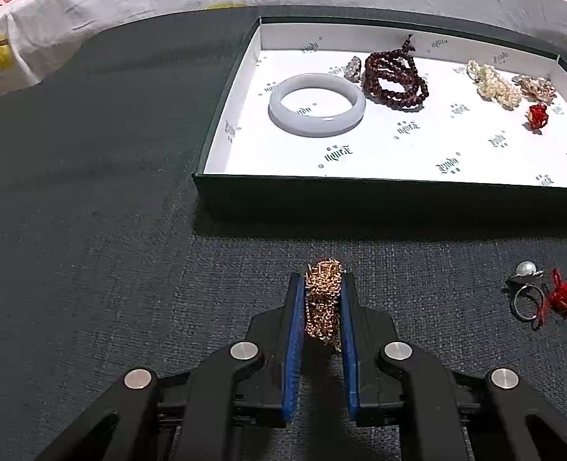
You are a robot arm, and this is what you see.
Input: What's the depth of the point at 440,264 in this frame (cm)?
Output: Somewhere near 16.0 cm.
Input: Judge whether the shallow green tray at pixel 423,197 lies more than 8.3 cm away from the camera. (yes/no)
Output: yes
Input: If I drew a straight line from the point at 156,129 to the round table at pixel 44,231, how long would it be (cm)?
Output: 11.0 cm
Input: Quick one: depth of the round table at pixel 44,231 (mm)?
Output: Close to 183 mm.
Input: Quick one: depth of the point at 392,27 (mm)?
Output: I'd say 267 mm.
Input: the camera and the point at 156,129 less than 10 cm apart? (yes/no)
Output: no
